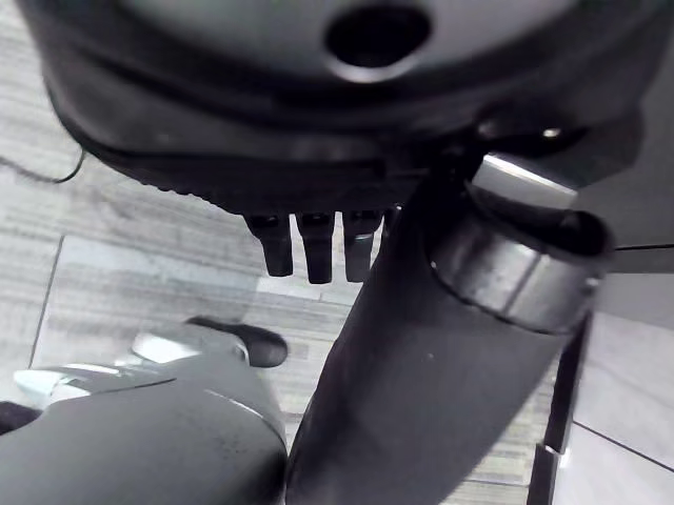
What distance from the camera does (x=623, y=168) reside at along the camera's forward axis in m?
0.064

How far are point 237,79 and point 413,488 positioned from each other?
9.8 cm

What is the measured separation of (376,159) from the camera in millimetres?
63

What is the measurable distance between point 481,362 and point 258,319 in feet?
1.957

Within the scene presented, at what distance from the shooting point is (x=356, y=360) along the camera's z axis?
7.4cm

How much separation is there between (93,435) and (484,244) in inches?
6.22

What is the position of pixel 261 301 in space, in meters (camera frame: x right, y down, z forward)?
(-0.176, 0.068, 0.610)

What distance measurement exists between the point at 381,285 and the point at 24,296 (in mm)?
741

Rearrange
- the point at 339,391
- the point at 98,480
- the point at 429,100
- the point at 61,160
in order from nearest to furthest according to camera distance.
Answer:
the point at 429,100
the point at 339,391
the point at 98,480
the point at 61,160

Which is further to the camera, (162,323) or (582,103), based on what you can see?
(162,323)

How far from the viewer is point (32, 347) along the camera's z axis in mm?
547

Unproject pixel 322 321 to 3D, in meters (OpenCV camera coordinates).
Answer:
(-0.061, 0.111, 0.637)

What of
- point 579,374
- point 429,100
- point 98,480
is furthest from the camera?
point 579,374

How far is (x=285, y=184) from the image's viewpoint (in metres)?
0.076

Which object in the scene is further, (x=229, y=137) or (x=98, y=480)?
(x=98, y=480)

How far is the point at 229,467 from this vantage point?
0.447 ft

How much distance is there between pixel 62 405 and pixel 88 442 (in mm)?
35

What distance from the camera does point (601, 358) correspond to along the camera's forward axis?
64.7cm

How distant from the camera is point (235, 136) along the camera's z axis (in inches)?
2.36

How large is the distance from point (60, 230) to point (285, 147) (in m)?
0.683

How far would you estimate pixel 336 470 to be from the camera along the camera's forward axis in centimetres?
8.7

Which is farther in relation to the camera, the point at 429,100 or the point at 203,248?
the point at 203,248

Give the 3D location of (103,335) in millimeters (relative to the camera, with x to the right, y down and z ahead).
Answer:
(-447, 123, 567)
